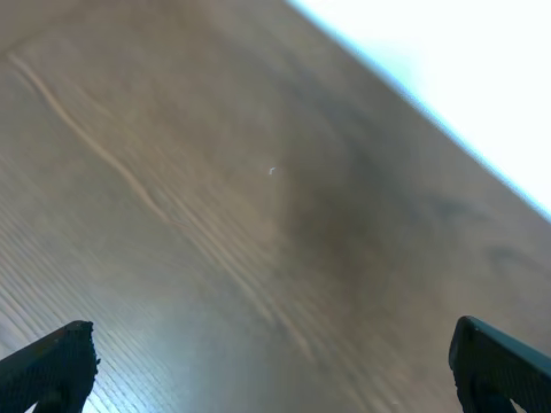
1. How far away from the viewer does pixel (548,336) sit in cm?
46.3 cm
2. Distance from camera: which is greater, pixel (302,154) or pixel (91,291)?
Pixel (302,154)
3. In terms of depth, which comes first from the camera: pixel (483,215) or pixel (475,388)?
Pixel (475,388)
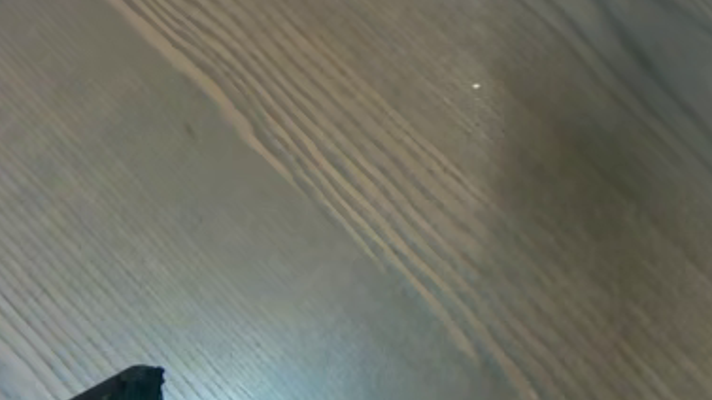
4. How far away from the viewer does pixel (384,223) sit in cm?
38.6 cm
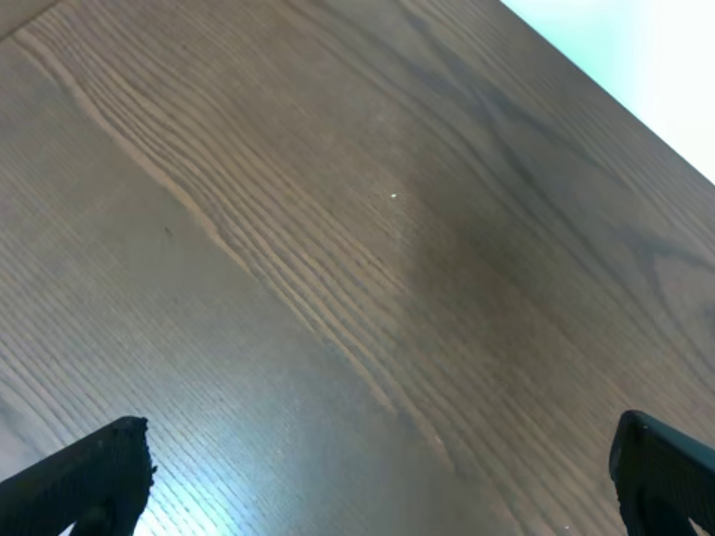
5. How far away from the viewer does pixel (691,390) sit in cm?
38.9 cm
